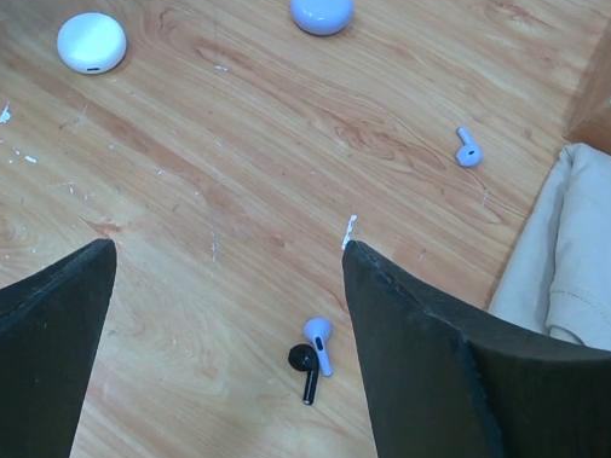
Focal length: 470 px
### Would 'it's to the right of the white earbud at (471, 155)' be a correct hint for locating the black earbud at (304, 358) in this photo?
No

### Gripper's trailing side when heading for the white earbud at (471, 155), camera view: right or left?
Left

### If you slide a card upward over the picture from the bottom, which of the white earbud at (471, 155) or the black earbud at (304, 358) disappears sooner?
The black earbud

